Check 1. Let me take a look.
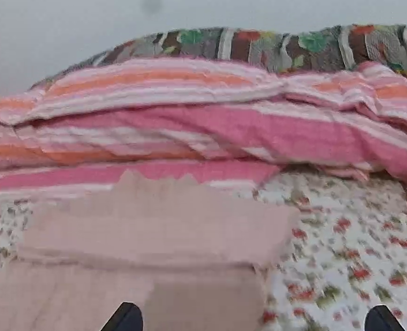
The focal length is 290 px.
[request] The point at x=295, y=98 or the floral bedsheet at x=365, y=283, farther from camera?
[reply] the point at x=295, y=98
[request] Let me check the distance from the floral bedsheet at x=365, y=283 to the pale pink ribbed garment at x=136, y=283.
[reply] around 24.8 cm
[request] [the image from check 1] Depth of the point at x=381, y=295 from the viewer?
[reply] around 23.3 cm
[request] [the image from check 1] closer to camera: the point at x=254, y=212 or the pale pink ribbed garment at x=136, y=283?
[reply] the pale pink ribbed garment at x=136, y=283
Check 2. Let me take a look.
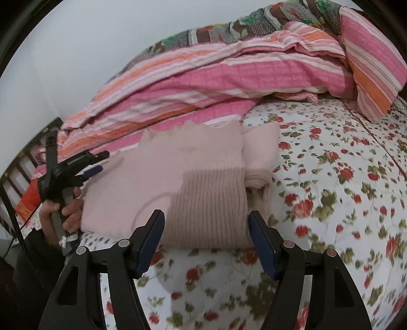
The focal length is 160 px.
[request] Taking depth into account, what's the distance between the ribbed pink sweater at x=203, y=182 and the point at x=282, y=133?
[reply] around 16.9 cm
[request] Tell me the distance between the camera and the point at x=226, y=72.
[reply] around 29.8 cm
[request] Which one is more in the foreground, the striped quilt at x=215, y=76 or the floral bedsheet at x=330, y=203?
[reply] the floral bedsheet
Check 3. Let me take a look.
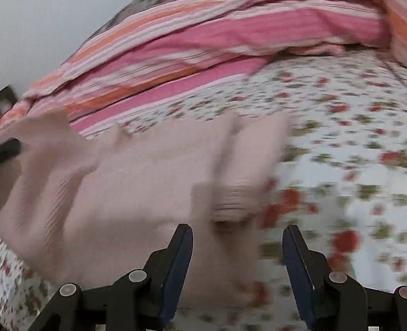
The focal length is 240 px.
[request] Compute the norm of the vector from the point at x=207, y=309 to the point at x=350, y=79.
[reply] around 35.8 cm
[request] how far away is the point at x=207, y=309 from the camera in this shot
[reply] around 15.1 cm
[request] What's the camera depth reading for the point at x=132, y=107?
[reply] around 54.4 cm
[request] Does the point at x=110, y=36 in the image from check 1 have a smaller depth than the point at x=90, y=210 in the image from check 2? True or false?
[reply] false
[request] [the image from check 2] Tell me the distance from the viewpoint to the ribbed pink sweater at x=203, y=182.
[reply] around 15.6 cm
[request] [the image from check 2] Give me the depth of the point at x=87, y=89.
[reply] around 63.4 cm
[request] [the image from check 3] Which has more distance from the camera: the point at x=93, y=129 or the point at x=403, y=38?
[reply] the point at x=93, y=129
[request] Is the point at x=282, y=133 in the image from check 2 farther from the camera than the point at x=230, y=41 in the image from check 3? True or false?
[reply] false
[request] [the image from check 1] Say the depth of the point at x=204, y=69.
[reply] around 56.7 cm
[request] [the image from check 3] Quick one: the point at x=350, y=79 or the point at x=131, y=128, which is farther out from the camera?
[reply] the point at x=131, y=128
